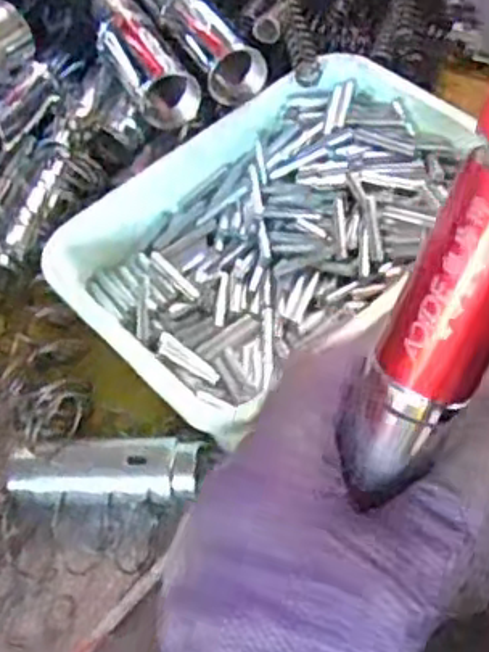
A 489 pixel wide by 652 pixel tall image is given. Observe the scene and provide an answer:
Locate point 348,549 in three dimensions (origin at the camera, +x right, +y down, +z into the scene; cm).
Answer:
(2.7, 5.8, 23.1)

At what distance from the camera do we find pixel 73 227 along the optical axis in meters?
0.37

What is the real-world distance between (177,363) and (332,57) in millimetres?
160

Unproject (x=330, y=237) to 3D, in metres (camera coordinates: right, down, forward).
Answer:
(0.036, -0.037, 0.373)

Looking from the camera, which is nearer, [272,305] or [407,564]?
[407,564]

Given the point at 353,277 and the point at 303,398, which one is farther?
the point at 353,277

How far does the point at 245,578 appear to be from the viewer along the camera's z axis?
23.1 cm

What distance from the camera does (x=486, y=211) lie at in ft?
0.67

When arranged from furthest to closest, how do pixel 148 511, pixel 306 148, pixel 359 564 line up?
pixel 306 148 > pixel 148 511 > pixel 359 564

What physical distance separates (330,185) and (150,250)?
0.08 metres

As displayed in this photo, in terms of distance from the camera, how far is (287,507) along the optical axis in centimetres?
23.7

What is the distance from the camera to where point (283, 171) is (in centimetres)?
39.3

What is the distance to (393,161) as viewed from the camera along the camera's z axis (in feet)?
1.25

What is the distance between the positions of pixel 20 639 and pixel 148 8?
0.29 m

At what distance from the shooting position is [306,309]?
36.7 cm

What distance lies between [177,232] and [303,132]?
73 millimetres

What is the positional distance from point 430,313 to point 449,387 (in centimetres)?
2.1

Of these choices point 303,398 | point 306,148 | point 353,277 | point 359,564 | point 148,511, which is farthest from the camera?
point 306,148

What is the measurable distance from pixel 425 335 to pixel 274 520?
0.204 feet

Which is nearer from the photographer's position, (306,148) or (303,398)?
(303,398)

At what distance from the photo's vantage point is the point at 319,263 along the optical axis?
1.216 feet

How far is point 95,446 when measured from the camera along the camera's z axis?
331 millimetres

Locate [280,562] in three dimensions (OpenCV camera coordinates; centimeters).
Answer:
(0.9, 6.0, 23.0)
